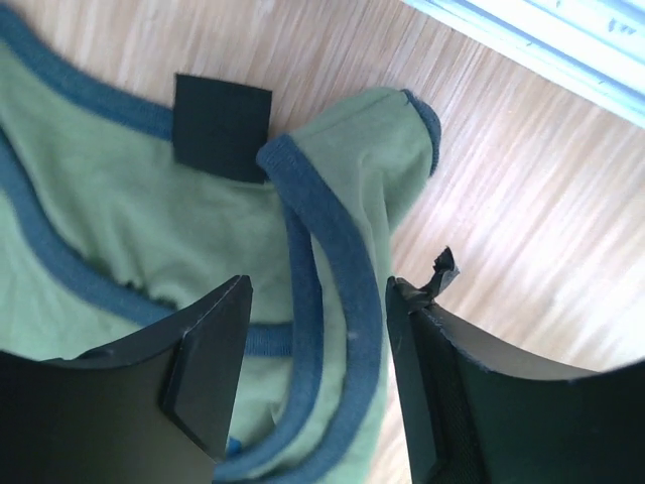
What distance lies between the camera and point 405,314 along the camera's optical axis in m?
0.126

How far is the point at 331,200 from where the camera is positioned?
154 mm

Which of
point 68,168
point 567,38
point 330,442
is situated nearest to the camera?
point 567,38

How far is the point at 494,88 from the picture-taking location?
16.2 centimetres

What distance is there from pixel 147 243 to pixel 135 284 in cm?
2.3

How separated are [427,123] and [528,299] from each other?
101 mm

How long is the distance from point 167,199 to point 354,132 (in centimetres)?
9.3

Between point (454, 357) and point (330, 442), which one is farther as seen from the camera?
point (330, 442)

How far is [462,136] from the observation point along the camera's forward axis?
16.8cm

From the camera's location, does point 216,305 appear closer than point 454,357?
No

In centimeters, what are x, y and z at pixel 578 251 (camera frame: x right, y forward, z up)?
(11.8, 18.2, -0.5)

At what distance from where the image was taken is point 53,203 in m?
0.186

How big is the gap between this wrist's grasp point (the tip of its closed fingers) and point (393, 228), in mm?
48

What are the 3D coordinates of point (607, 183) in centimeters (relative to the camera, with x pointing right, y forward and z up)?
(12.4, 17.1, 2.6)

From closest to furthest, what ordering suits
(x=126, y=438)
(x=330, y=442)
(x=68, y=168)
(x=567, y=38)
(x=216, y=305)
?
1. (x=126, y=438)
2. (x=216, y=305)
3. (x=567, y=38)
4. (x=68, y=168)
5. (x=330, y=442)

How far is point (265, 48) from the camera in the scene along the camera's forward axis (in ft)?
0.531

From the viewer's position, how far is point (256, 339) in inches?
7.78

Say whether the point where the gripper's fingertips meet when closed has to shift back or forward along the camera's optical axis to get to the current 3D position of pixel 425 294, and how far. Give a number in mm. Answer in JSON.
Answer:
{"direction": "back", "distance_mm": 24}

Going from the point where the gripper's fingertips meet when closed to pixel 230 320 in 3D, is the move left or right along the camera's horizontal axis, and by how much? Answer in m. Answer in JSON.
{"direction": "left", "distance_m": 0.026}

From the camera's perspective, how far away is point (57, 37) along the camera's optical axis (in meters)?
0.165

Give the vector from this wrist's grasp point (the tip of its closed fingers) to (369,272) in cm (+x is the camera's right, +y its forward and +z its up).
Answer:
(2.2, 1.5, 0.5)

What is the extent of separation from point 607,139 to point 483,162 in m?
0.053

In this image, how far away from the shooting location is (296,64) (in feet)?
0.536

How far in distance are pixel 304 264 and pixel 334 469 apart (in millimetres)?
129

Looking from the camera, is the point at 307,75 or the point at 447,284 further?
the point at 447,284

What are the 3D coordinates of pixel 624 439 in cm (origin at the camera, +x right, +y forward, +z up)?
(3.0, 4.0, -2.0)

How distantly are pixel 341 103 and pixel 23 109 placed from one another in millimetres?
143
